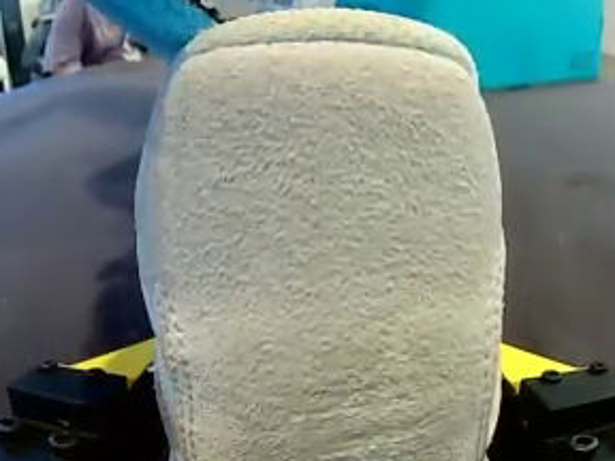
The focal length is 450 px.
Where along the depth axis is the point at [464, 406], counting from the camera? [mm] 69 mm.
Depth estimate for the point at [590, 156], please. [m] 0.287 m.
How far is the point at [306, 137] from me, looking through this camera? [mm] 67 mm.
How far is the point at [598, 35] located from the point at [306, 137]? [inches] 23.3 in.
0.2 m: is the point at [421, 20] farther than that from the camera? Yes.
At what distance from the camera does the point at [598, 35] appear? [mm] 455 mm.
